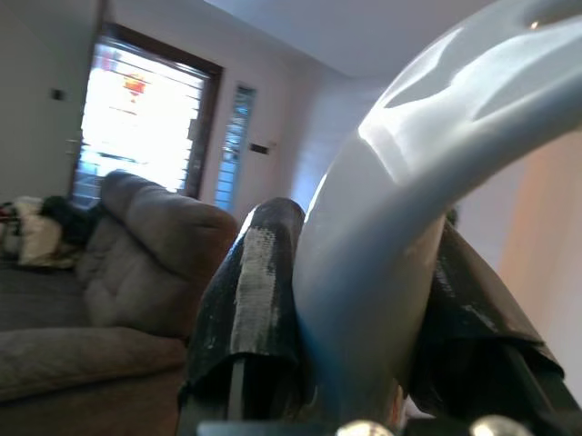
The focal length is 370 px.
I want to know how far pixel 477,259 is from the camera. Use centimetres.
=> It's roughly 6.8 centimetres from the lens.
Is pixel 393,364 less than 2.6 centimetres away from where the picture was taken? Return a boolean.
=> false
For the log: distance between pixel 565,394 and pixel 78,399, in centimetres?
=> They're about 106.0 centimetres apart.
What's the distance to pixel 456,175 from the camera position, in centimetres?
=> Looks like 5.7 centimetres.
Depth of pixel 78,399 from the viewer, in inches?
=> 34.4 inches.
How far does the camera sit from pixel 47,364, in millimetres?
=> 849 millimetres or so.
